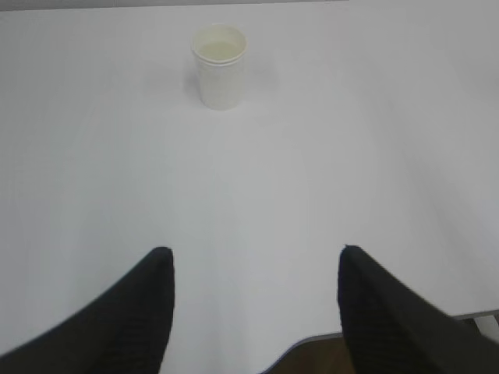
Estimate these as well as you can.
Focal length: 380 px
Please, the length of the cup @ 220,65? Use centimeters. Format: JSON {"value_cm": 10.5}
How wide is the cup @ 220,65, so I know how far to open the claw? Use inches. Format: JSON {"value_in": 2.1}
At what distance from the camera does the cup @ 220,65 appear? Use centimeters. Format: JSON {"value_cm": 44.1}
